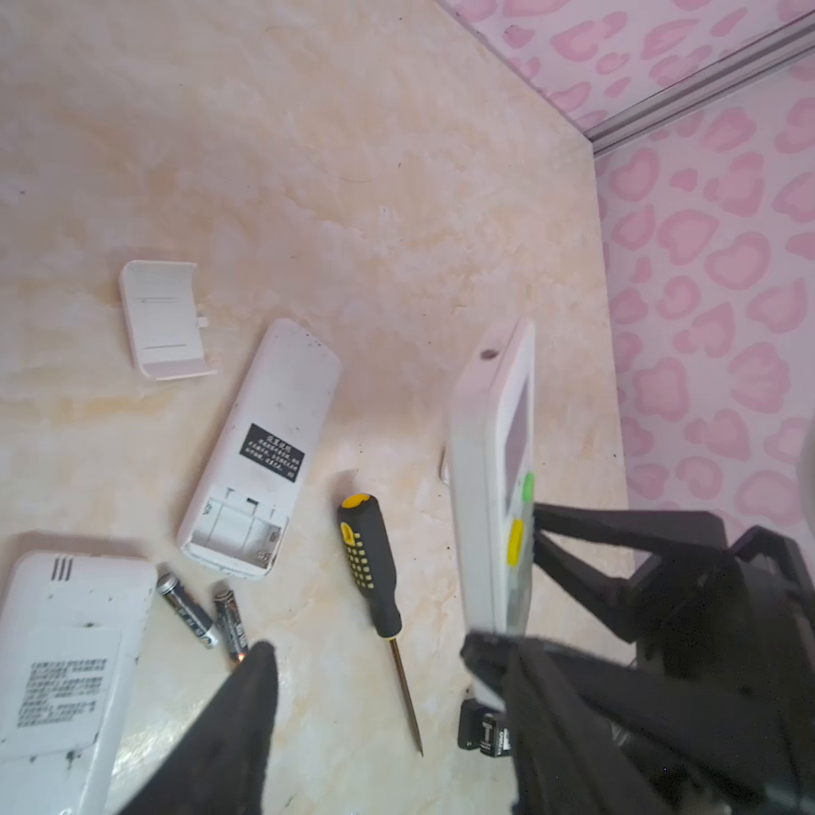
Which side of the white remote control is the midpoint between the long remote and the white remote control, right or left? left
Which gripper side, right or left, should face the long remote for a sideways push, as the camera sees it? left
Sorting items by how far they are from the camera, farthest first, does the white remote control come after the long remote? yes
